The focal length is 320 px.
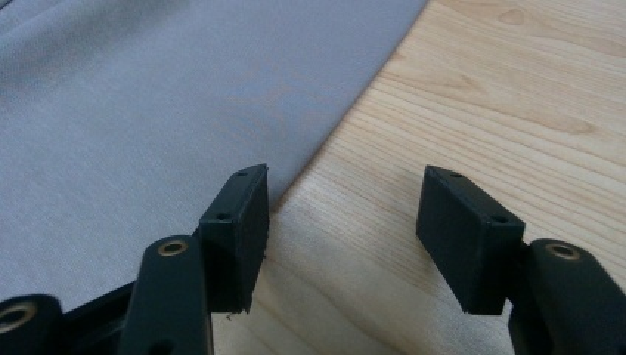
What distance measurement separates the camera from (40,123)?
4.68 inches

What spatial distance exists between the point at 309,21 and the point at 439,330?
149mm

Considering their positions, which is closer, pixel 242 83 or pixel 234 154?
pixel 234 154

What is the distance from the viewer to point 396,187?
0.117 metres

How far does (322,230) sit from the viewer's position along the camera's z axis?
0.357 feet

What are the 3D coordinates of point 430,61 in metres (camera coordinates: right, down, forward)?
(0.055, -0.054, 0.150)

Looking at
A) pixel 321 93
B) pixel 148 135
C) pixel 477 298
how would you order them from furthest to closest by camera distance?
1. pixel 321 93
2. pixel 148 135
3. pixel 477 298

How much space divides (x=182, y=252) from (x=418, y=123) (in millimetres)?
104

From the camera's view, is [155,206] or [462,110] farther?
[462,110]

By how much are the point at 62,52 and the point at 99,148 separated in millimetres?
70

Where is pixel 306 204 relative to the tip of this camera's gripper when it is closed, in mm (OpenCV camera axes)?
(-11, 3, 1)

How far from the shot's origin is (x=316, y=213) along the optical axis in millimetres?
112

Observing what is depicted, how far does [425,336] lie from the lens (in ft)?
0.302

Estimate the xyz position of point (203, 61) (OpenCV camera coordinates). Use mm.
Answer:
(-49, -52, 144)

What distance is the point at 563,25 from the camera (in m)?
0.162

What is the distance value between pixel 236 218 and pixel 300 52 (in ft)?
0.363

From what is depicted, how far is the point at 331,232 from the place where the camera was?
0.108 metres

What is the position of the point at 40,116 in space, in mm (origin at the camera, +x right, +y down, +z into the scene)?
(-104, -23, 121)

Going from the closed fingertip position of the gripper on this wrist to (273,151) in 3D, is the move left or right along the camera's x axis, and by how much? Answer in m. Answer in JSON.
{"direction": "left", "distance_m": 0.023}

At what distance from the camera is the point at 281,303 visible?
0.097 m

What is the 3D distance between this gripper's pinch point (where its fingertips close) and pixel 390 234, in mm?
22

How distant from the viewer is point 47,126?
4.64 inches

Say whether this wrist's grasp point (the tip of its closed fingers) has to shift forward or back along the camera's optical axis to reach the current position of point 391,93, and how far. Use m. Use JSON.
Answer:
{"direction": "forward", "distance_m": 0.027}

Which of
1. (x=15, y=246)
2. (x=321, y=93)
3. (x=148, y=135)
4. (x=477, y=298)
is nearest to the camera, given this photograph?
(x=477, y=298)

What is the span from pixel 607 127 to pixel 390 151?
0.090 metres

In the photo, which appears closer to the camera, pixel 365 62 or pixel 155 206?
pixel 155 206

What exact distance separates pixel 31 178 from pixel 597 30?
251 mm
